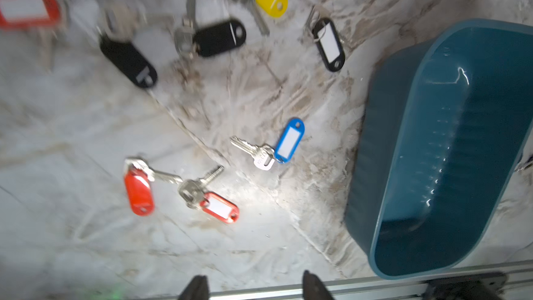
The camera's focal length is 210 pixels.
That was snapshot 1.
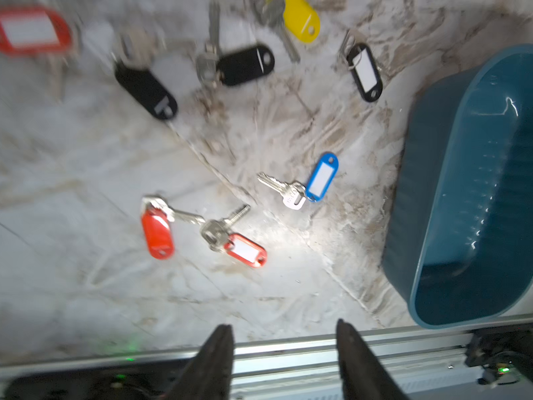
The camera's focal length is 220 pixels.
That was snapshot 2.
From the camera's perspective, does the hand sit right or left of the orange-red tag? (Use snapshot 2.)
Right.

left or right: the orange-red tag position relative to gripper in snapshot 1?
Left.

